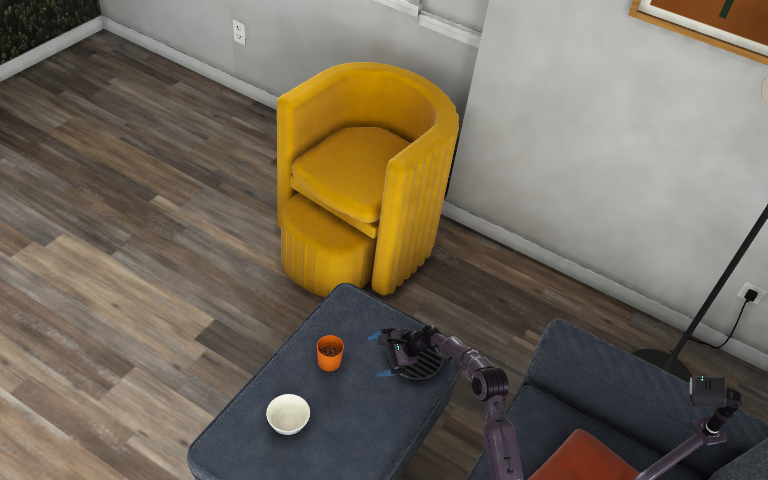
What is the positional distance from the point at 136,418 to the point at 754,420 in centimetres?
194.5

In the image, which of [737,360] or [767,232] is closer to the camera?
[767,232]

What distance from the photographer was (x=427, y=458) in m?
2.539

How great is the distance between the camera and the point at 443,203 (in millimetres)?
3356

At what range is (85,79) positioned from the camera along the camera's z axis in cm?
386.1

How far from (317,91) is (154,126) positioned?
47.94 inches

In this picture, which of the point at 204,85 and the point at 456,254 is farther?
the point at 204,85

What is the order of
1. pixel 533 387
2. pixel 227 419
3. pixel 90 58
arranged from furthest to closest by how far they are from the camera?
1. pixel 90 58
2. pixel 533 387
3. pixel 227 419

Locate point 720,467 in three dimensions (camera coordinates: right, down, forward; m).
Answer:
(0.940, 0.636, 2.057)

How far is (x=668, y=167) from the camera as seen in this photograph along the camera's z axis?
2.664 m

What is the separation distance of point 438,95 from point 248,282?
3.514ft

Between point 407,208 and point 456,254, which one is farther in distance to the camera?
point 456,254

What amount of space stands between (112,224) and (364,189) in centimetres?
115.8

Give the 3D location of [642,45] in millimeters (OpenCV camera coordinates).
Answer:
(861, -648, 2453)

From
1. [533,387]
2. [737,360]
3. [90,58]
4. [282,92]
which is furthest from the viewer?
[90,58]

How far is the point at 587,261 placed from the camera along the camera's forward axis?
122.93 inches

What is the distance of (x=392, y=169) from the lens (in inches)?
100.14

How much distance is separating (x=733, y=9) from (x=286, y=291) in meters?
1.878

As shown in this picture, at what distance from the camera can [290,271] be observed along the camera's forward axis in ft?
9.861

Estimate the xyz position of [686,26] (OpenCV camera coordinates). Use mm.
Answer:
(957, -676, 2330)

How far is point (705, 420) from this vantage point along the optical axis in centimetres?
169.4

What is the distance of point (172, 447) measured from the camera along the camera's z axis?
2.475 meters

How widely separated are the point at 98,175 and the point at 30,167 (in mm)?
309
